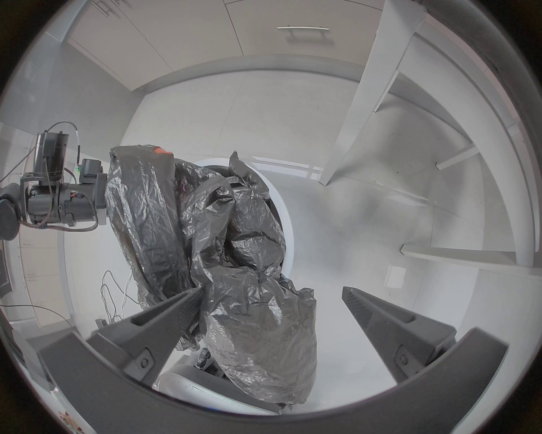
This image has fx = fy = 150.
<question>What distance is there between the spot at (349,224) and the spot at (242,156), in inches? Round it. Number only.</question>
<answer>15</answer>
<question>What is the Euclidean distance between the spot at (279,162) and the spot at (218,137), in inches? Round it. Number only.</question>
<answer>10</answer>
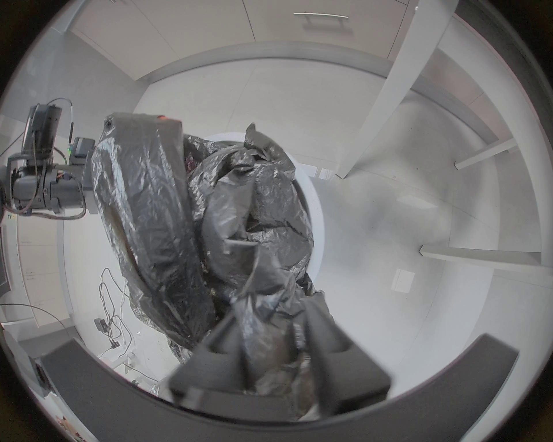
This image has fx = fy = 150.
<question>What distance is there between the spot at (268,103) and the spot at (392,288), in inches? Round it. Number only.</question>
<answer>27</answer>
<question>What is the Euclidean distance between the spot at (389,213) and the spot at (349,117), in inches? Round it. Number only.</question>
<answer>12</answer>
